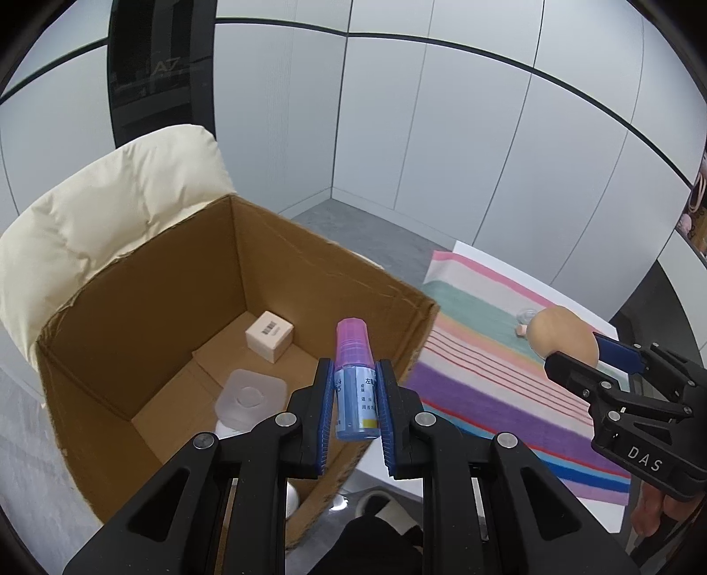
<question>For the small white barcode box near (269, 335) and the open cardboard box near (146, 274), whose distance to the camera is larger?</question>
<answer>small white barcode box</answer>
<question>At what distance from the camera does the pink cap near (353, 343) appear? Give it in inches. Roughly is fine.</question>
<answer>5</answer>
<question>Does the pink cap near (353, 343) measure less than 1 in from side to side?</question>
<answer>yes</answer>
